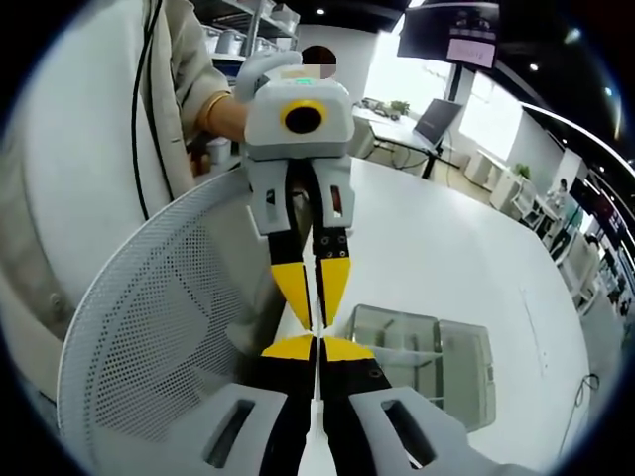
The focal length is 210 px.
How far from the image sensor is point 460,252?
0.416m

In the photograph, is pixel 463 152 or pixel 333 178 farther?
pixel 463 152

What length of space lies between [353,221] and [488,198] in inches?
166.19

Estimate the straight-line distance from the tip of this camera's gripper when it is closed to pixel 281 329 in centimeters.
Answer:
13.5

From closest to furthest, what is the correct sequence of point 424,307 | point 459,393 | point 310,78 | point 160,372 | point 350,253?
point 310,78, point 160,372, point 459,393, point 424,307, point 350,253

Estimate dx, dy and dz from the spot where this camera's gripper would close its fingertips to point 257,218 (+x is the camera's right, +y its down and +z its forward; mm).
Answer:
(-46, -78, 14)

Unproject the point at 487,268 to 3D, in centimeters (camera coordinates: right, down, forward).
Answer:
(41.8, 6.3, 39.1)

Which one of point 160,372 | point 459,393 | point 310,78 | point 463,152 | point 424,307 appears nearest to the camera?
point 310,78

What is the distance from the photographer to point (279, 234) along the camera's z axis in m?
0.139

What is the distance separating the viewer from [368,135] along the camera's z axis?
206.4 cm

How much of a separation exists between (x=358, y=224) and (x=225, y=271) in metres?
0.286

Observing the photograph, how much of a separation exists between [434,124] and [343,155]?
86.2 centimetres

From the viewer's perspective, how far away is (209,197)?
0.635ft

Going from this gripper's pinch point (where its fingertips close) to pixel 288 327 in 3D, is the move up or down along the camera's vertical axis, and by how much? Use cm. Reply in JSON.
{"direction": "down", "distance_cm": 4.4}

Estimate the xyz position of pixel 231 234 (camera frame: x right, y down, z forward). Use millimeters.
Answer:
(-98, -9, 224)

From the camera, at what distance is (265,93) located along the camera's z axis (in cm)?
9.5

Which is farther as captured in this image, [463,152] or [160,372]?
[463,152]

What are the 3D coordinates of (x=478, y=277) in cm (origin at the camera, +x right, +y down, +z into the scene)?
(35.7, 7.7, 36.3)

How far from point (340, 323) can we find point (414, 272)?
17.6 centimetres

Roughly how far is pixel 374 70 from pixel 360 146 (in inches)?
107.35

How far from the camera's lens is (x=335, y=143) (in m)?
0.137

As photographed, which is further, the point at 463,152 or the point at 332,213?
the point at 463,152

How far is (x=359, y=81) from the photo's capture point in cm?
338.8

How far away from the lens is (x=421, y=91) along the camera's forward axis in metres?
3.114

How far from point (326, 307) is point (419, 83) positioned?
15.988ft

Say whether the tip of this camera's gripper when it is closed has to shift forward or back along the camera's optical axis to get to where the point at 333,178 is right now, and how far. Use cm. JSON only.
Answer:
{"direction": "forward", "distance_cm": 2.9}

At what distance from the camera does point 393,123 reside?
2084 mm
